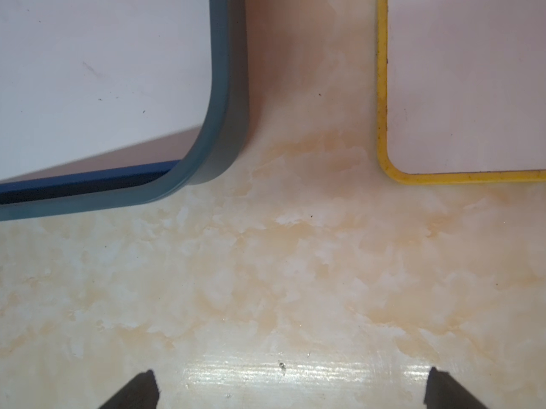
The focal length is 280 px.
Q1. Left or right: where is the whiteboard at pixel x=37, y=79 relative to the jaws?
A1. Left

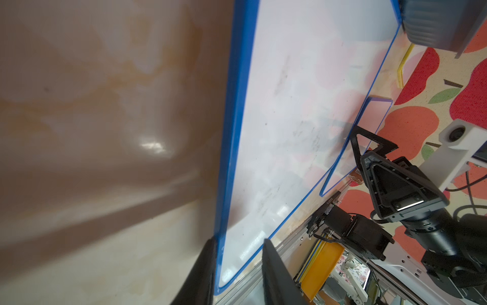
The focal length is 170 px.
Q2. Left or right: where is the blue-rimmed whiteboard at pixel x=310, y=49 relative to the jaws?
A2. Right

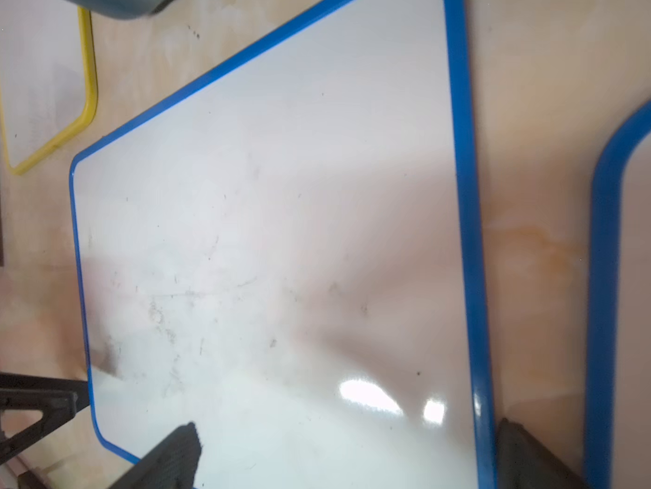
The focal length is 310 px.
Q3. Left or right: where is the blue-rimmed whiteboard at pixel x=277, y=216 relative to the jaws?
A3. Left

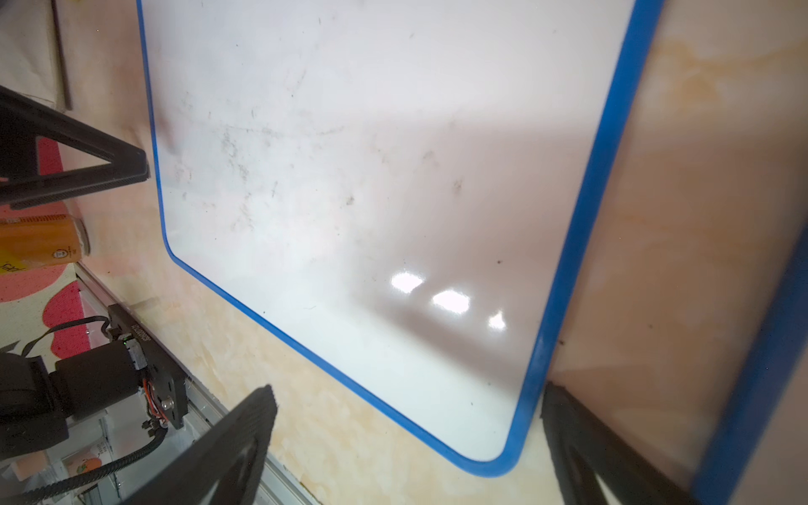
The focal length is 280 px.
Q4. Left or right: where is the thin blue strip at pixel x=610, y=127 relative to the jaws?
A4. Right

